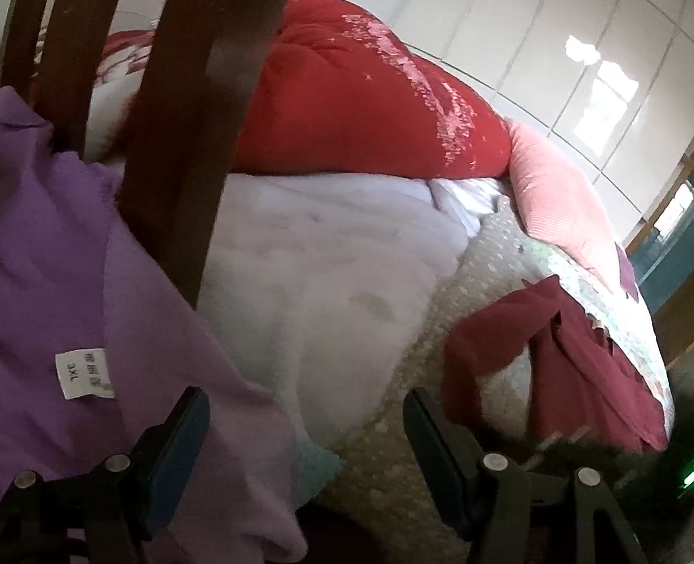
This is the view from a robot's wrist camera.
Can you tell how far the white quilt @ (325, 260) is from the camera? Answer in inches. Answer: 12.9 inches
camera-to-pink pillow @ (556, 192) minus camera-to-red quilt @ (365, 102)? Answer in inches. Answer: 11.4 inches
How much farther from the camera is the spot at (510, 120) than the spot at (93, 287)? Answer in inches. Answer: 28.2 inches
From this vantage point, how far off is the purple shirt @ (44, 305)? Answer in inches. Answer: 3.8 inches
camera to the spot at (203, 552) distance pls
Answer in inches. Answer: 3.5 inches
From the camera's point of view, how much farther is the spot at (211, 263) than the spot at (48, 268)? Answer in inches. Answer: 6.2 inches
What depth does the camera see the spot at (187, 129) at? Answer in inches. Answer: 4.4 inches
